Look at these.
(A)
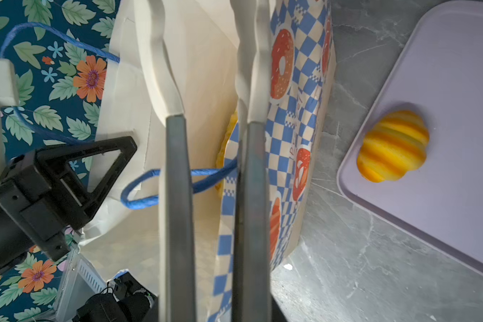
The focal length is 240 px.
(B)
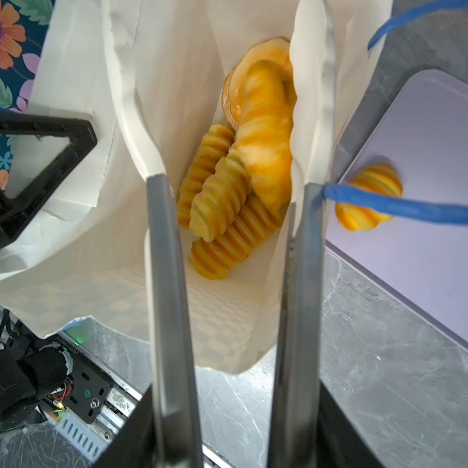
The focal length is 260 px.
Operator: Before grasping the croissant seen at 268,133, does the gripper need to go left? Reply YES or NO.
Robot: NO
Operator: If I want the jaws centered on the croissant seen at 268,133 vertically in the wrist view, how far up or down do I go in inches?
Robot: up by 1.9 inches
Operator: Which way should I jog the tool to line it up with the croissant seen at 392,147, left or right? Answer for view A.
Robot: right
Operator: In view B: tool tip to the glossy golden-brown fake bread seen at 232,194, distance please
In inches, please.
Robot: about 8.4 inches
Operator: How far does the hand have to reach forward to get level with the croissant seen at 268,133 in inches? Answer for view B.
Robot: about 7.9 inches
